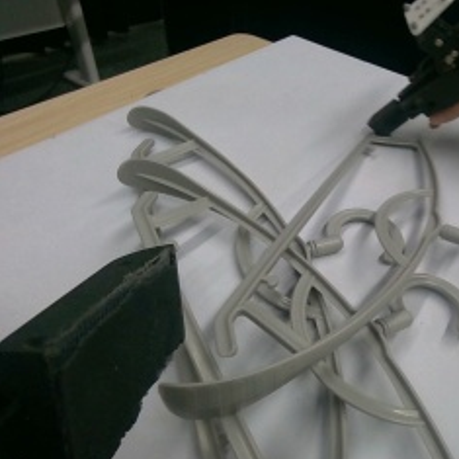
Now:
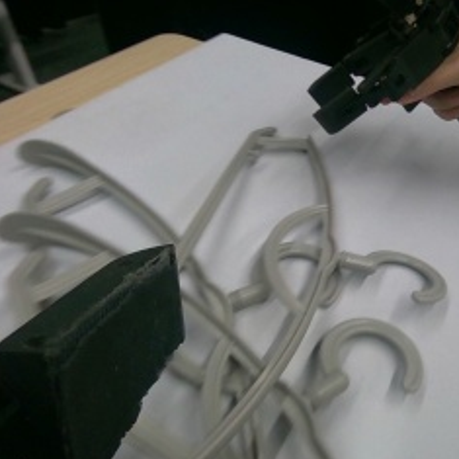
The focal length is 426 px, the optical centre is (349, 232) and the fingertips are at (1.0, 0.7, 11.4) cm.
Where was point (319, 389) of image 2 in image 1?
[389, 321]
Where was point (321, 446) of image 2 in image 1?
[392, 363]
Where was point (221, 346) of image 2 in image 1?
[304, 279]
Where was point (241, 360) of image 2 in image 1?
[321, 291]
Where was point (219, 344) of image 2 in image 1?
[302, 277]
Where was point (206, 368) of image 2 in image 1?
[291, 295]
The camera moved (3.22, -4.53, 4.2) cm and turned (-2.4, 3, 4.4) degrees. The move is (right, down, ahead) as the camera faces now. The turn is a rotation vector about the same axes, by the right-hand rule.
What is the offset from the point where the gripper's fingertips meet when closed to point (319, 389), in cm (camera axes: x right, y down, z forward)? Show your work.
Match in image 1: (389, 321)
Lens distortion: small
Without the rotation = (389, 321) rotated by (2.4, -3, -4.4) degrees = (372, 300)
Disparity in y = 300 − 389 = -89 px
Pixels from centre = 300 − 232 = 68 px
Depth = (focal length × move down − pixels from centre × move ahead) / disparity = (426 × (-4.53) − 68 × 4.2) / (-89) = (-1929.78 − 285.6) / (-89) = -2215.38 / (-89) = 24.9 cm
Right of the camera = (x − centre x) × depth / focal length = (319 − 349) × 24.9 / 426 = -1.8 cm
Down from the camera = (y − centre y) × depth / focal length = (389 − 232) × 24.9 / 426 = 9.2 cm
Offset = (right, down, depth) − fingertips = (-1.8, 9.2, 24.9) − (1.0, 0.7, 11.4) = (-2.8, 8.5, 13.5) cm
Would the fingertips close on that exact spot? no
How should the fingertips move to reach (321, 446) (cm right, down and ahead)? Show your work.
Match in image 1: (392, 363)
Lens distortion: small
Without the rotation = (392, 363) rotated by (2.4, -3, -4.4) degrees = (378, 340)
Disparity in y = 340 − 446 = -106 px
Pixels from centre = 340 − 232 = 108 px
Depth = (focal length × move down − pixels from centre × move ahead) / disparity = (426 × (-4.53) − 108 × 4.2) / (-106) = (-1929.78 − 453.6) / (-106) = -2383.38 / (-106) = 22.5 cm
Right of the camera = (x − centre x) × depth / focal length = (321 − 349) × 22.5 / 426 = -1.5 cm
Down from the camera = (y − centre y) × depth / focal length = (446 − 232) × 22.5 / 426 = 11.3 cm
Offset = (right, down, depth) − fingertips = (-1.5, 11.3, 22.5) − (1.0, 0.7, 11.4) = (-2.5, 10.6, 11.1) cm
Would the fingertips close on that exact spot? no
